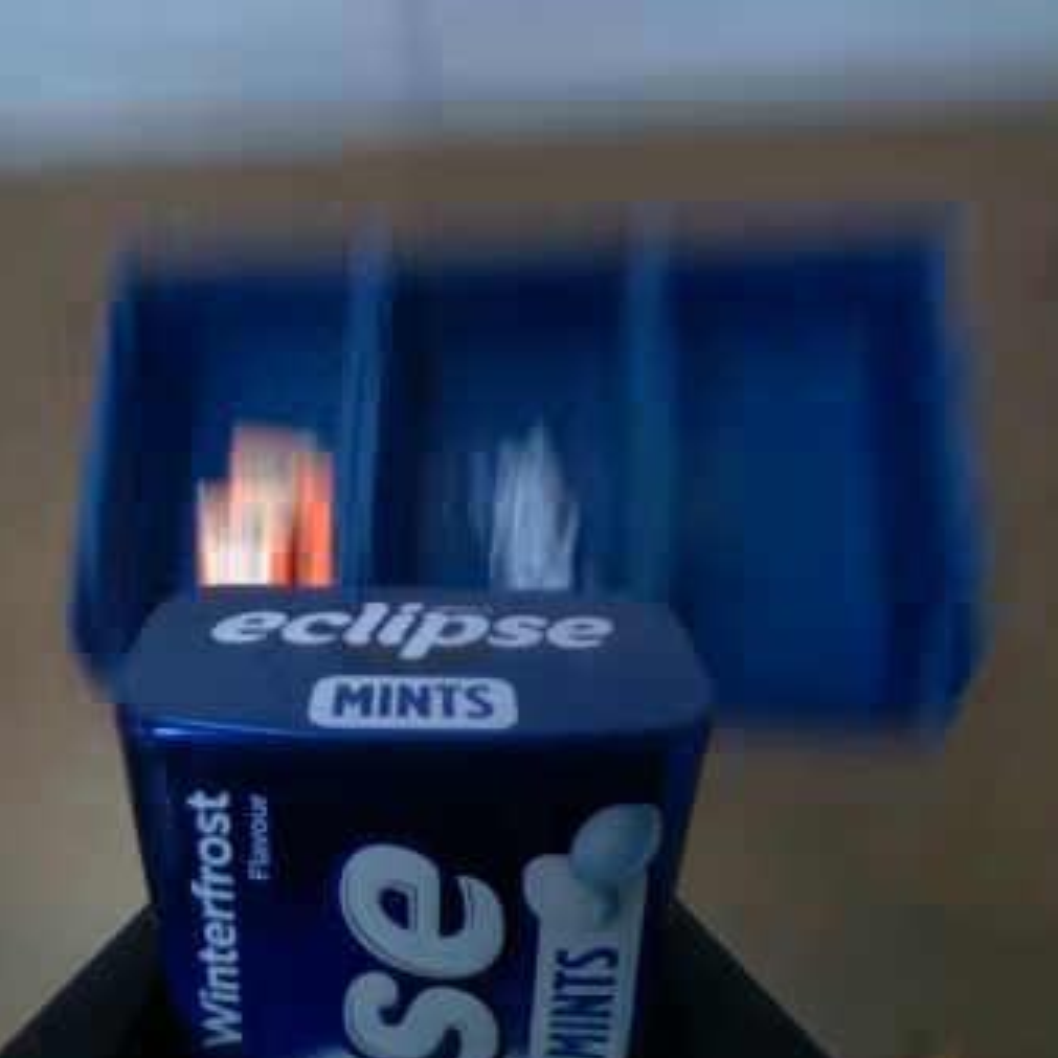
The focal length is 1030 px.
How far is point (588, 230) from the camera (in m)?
0.432
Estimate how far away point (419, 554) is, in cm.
39.8
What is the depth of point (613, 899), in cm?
6.1
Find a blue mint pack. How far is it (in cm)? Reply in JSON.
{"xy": [412, 755], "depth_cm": 5.8}
